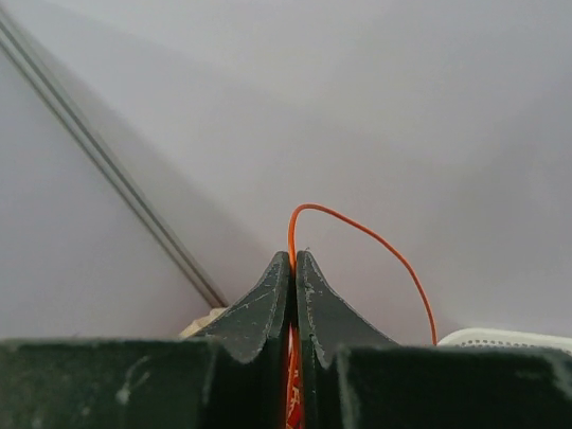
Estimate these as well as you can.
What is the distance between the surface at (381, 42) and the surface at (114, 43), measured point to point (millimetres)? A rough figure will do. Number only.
413
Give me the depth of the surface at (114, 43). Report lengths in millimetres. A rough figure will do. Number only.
627
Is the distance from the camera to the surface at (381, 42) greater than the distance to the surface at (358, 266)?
no
